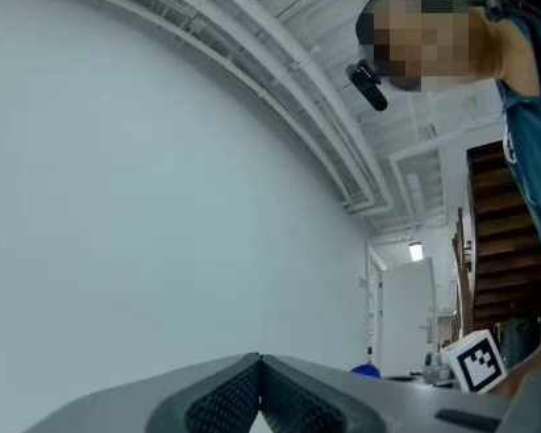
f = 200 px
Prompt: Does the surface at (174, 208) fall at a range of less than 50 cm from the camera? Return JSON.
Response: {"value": false}

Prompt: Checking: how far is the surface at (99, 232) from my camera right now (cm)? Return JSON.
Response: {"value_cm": 54.0}

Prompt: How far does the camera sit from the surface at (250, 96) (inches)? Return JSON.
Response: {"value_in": 58.1}

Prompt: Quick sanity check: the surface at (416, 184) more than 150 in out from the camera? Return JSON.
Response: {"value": false}

